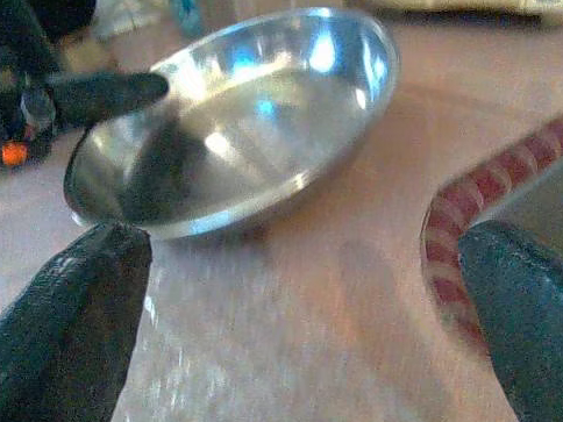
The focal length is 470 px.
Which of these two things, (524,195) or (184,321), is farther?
(524,195)

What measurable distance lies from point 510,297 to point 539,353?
11mm

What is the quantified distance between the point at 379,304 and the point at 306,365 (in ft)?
0.115

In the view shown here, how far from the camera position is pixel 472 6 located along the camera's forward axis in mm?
365

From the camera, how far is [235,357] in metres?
0.159

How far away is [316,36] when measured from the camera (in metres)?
0.284

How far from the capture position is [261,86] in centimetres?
29.7

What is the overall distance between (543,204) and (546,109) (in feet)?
0.184

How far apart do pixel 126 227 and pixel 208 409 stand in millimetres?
80

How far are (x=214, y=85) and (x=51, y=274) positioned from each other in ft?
0.831

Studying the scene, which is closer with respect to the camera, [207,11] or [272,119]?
[272,119]

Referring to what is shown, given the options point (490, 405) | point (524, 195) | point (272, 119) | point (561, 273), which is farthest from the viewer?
point (272, 119)

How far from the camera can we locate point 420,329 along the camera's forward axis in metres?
0.153

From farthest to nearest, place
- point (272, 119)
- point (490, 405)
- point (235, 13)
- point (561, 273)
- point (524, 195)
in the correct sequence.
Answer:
point (235, 13) > point (272, 119) > point (524, 195) > point (490, 405) > point (561, 273)

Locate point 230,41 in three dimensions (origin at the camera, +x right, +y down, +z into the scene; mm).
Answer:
(-33, -110, 301)

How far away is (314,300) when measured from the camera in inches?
6.84

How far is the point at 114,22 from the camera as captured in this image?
65.4cm

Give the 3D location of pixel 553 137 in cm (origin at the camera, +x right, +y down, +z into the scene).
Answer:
(13.7, -3.7, 23.7)

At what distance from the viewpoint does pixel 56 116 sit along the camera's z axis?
0.246m

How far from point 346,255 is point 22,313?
0.141 metres

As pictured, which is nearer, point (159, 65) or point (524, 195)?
point (524, 195)

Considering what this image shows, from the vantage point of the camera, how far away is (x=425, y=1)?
1.295 ft

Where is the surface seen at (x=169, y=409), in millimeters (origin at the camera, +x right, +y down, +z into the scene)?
(-36, 63, 147)
